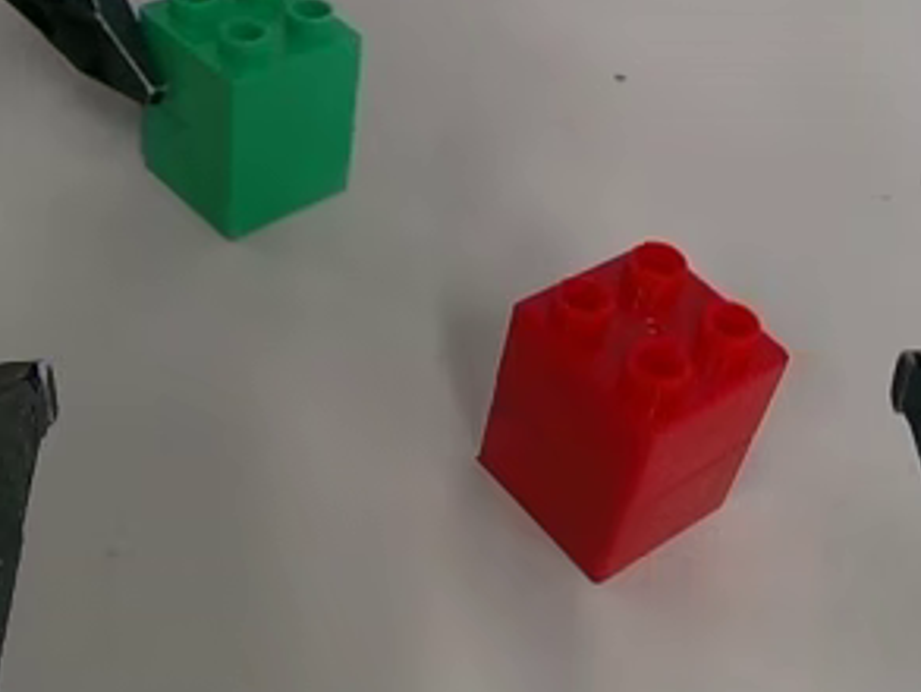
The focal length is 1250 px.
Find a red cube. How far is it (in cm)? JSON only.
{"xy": [636, 401], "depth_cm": 17.7}
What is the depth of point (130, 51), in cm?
23.6
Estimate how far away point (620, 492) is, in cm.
18.4
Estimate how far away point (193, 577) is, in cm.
19.1
